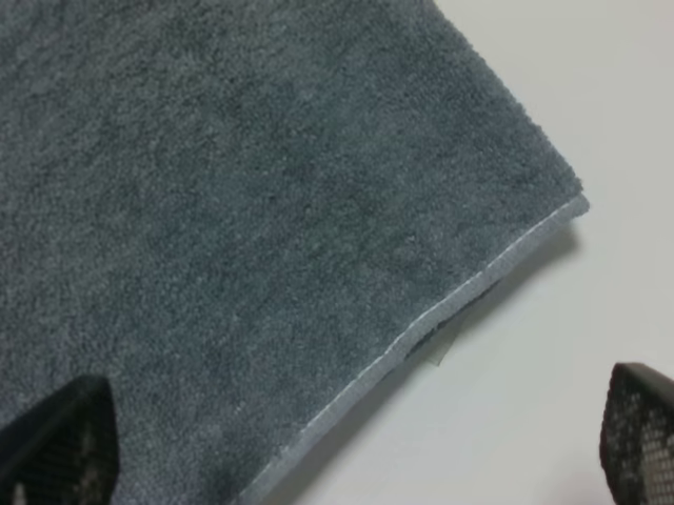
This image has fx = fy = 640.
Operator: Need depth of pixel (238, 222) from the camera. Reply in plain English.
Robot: Pixel (238, 222) lies at roughly 7.8 in from the camera.
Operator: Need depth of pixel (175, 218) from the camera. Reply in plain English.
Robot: Pixel (175, 218) lies at roughly 7.7 in from the camera.
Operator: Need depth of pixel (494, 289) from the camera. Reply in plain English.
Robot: Pixel (494, 289) lies at roughly 8.4 in from the camera.
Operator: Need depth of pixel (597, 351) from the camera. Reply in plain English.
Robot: Pixel (597, 351) lies at roughly 8.6 in from the camera.
